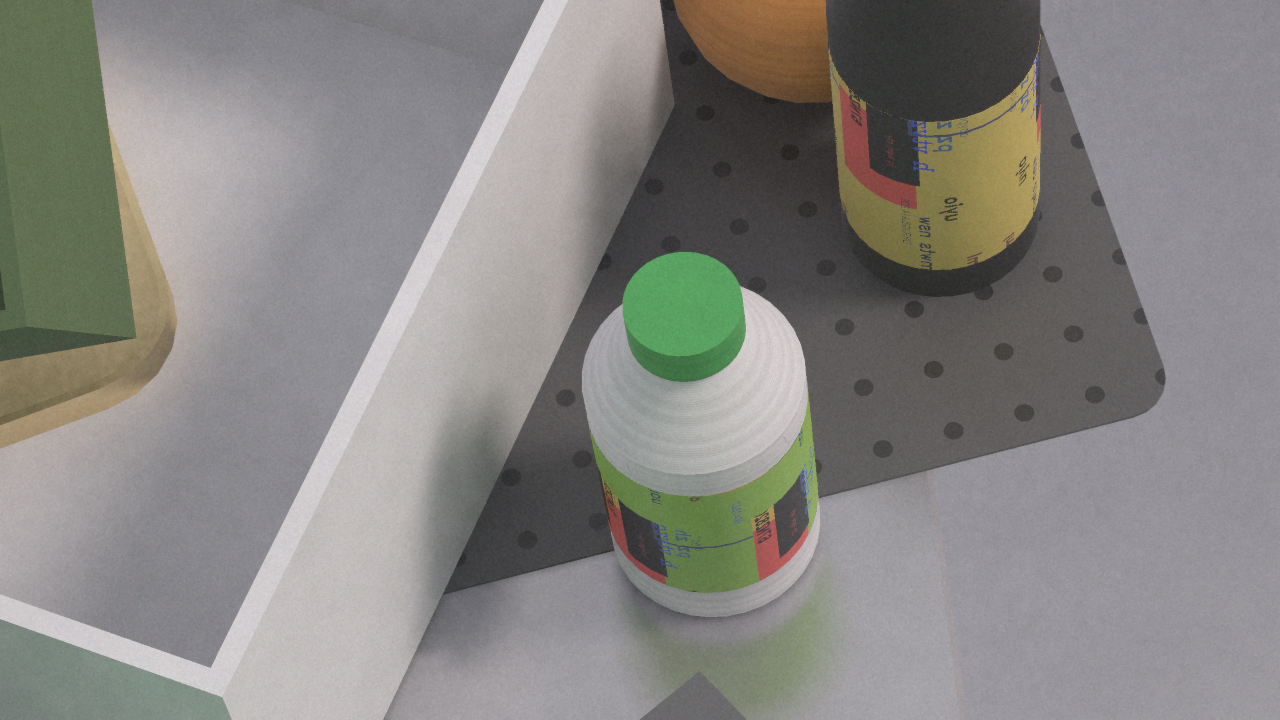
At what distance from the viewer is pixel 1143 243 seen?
2119 millimetres

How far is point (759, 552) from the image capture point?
103.5 centimetres

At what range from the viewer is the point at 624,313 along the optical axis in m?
0.972

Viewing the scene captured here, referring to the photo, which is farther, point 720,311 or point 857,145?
point 857,145

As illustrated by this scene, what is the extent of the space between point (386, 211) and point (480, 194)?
0.136 meters

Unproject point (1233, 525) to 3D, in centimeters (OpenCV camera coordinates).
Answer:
(30.7, 8.6, 203.1)

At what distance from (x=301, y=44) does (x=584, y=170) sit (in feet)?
0.415

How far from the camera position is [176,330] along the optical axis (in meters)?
1.117

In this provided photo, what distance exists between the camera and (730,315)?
0.969 meters

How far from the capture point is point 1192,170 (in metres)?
2.139

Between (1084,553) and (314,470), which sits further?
(1084,553)

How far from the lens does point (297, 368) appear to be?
3.633 ft

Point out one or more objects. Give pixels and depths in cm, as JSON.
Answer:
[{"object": "bottle", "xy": [703, 439], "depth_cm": 98.5}]

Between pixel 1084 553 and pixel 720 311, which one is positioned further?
pixel 1084 553

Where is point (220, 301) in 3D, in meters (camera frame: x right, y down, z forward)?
(-0.120, -0.017, 1.120)

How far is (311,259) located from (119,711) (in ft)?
0.649

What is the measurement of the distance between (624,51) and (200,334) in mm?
148

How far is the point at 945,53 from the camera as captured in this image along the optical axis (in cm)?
100.7
